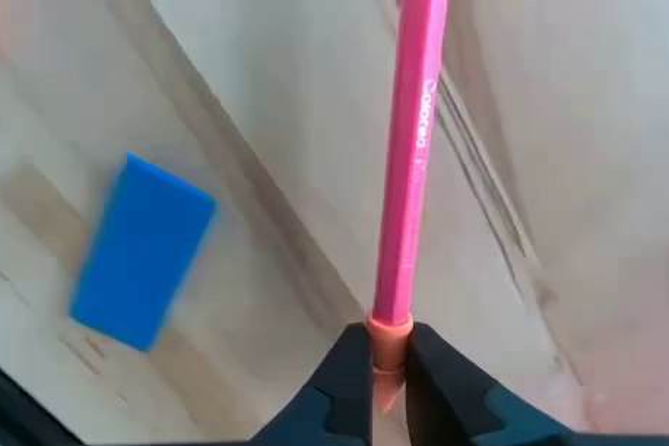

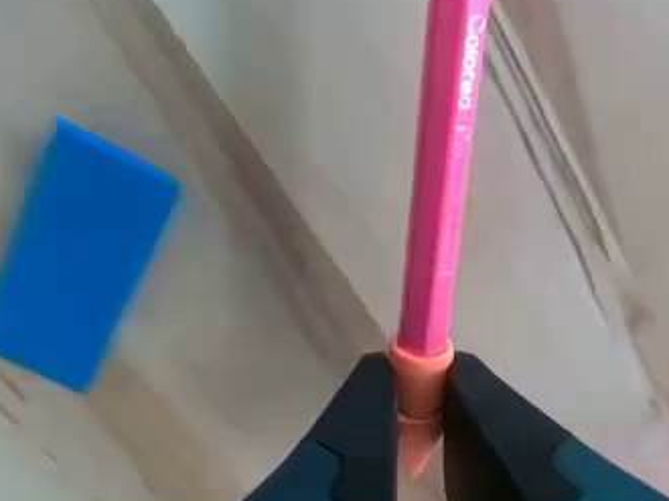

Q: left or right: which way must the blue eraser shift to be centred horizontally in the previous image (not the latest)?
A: Right
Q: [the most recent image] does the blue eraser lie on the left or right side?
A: Left
